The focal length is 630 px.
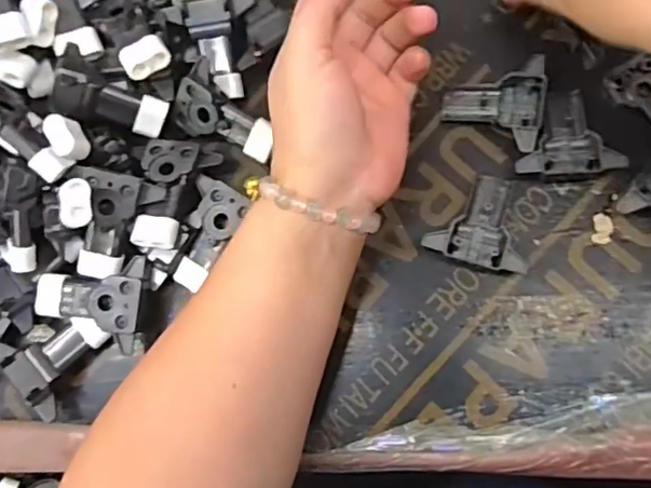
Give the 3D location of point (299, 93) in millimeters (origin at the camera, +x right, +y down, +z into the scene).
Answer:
(-12, -72, 300)

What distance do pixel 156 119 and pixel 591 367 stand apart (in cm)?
29.5

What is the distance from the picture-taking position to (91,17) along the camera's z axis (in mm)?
377

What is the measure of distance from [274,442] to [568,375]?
0.168 meters

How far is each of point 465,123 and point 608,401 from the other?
18.1 cm

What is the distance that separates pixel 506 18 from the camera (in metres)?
0.399

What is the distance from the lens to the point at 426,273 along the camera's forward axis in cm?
38.0

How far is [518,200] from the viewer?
378mm

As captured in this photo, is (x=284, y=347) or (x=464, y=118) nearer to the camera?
(x=284, y=347)

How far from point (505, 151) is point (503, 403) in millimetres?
149

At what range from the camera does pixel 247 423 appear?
0.320 meters

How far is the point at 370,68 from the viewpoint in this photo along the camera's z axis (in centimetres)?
35.4

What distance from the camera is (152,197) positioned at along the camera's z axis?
1.241 feet

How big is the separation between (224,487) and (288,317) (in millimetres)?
90

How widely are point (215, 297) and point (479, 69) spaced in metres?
0.217

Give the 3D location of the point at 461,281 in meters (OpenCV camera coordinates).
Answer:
(0.081, 0.022, 0.375)

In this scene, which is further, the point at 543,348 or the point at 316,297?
the point at 543,348

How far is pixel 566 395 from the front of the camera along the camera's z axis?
35.5 cm

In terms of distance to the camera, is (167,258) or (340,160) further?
(167,258)

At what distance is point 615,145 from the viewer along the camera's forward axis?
0.365 metres

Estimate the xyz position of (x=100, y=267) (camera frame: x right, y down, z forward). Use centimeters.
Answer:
(-13.7, 1.4, 38.4)
